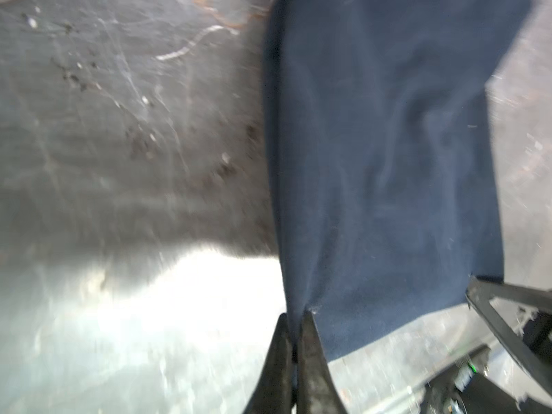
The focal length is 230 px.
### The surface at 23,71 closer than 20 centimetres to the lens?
yes

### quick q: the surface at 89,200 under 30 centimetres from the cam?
yes

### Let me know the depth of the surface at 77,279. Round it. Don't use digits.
eleven centimetres

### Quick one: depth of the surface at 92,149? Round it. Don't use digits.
ten centimetres

